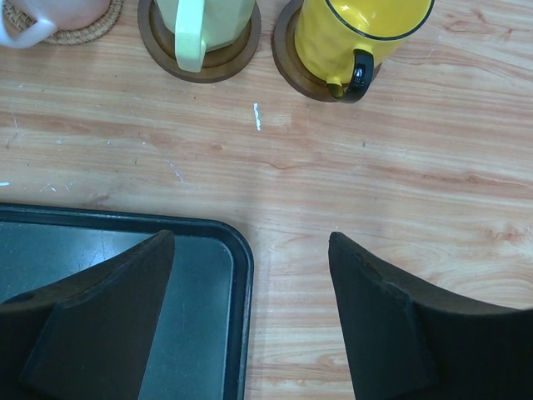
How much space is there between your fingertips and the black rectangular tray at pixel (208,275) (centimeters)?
approx 14.6 cm

